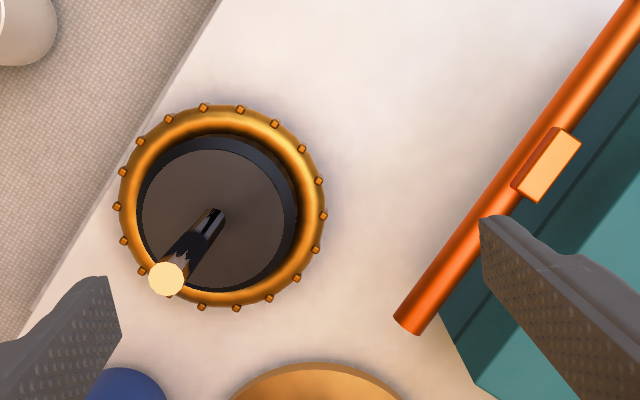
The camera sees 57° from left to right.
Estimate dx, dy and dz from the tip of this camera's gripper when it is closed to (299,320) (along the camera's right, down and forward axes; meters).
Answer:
(-0.008, 0.066, 0.249)

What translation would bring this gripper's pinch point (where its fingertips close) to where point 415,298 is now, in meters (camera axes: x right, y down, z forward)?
(0.063, 0.029, 0.133)

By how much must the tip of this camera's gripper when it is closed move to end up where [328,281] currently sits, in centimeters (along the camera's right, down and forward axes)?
(1.4, 3.5, 24.3)

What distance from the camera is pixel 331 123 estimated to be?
0.43 metres

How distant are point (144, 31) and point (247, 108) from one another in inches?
6.28

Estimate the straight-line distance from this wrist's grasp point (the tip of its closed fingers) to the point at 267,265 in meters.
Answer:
0.18

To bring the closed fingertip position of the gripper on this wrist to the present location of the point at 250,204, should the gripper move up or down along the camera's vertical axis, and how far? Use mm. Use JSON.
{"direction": "up", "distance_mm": 24}

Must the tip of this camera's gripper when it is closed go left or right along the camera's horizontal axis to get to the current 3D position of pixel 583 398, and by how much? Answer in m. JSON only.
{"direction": "right", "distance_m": 0.068}

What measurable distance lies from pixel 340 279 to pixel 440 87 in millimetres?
160

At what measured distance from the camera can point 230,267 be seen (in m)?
0.38

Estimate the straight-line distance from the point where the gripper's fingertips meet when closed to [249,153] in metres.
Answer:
0.18

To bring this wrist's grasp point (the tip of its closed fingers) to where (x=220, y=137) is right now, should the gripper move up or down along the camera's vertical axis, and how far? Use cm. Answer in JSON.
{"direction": "up", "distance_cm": 6.7}

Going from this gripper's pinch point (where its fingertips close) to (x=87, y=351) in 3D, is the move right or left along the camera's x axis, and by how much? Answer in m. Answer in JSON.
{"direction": "left", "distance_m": 0.062}

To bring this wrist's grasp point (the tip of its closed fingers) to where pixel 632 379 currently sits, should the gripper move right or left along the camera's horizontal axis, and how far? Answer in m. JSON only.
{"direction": "right", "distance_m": 0.067}

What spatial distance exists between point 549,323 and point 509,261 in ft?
0.09

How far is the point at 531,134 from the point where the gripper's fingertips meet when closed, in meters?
0.18

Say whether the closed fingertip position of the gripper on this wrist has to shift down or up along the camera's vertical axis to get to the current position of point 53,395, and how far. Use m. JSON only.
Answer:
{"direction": "down", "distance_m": 0.023}

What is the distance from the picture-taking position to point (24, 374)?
5.55 inches

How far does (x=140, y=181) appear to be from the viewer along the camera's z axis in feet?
1.30

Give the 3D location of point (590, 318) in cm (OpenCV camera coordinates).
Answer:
(5.8, 2.5, 12.6)
